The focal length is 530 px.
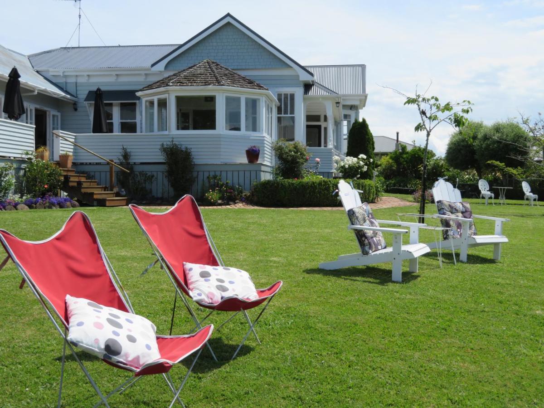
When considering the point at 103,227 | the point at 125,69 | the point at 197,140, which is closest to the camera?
the point at 103,227

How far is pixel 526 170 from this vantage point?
25047 mm

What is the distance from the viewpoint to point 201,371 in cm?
382

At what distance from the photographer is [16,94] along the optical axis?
15016 millimetres

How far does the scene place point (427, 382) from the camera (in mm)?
3680

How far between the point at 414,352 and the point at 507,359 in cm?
69

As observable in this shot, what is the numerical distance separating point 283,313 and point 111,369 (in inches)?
71.9

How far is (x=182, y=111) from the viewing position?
1798cm

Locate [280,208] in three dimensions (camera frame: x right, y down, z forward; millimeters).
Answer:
(251, 135, 15109)

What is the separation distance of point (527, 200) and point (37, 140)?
22.7m

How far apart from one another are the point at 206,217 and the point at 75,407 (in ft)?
29.7

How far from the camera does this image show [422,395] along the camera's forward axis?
3490 mm

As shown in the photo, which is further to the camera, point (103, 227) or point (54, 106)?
point (54, 106)

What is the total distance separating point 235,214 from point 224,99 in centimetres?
588

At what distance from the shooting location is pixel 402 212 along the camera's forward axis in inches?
598

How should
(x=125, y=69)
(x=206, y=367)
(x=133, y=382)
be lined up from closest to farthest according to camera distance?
(x=133, y=382) → (x=206, y=367) → (x=125, y=69)

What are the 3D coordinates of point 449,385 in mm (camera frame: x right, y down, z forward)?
(1224, 1245, 3658)

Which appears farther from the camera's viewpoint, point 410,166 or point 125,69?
point 410,166

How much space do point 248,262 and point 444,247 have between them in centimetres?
299

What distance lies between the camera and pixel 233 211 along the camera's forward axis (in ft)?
45.3

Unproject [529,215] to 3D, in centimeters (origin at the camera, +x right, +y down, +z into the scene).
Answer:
(814, 37, 1683)

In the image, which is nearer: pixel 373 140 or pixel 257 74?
pixel 257 74

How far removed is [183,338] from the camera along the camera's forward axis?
11.3 ft
